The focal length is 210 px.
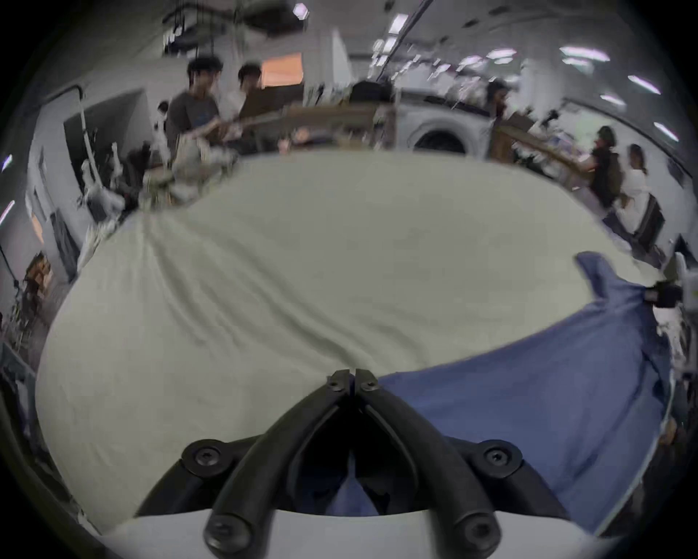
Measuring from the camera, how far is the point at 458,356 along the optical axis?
0.164 metres

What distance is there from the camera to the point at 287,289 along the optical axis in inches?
8.71

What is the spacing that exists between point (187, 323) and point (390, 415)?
23.5 cm

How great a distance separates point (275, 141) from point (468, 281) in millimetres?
1785

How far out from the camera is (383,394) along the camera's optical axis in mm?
83

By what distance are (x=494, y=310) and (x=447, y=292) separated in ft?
0.198

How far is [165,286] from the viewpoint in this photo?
8.85 inches

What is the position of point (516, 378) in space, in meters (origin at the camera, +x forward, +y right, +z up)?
(0.140, 0.160, -0.094)

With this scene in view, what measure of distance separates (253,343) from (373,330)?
114mm

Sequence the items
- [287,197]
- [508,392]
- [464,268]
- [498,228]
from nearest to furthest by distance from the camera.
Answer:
[508,392] → [464,268] → [498,228] → [287,197]

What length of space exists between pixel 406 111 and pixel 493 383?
122.0 centimetres

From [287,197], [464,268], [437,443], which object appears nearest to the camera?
[437,443]

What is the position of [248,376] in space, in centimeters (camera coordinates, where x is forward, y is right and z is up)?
(15.6, -8.9, -8.4)

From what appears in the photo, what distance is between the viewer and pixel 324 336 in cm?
18.3

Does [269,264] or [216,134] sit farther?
[216,134]

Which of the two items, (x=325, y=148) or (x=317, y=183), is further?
(x=325, y=148)

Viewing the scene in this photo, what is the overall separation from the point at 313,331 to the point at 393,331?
0.241 ft

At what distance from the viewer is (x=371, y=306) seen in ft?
0.672

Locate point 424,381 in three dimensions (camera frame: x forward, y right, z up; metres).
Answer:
(0.142, 0.058, -0.078)

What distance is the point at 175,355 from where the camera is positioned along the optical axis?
0.161 metres

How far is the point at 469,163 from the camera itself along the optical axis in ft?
2.079

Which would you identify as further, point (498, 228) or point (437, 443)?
point (498, 228)

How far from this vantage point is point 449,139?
3.104 ft
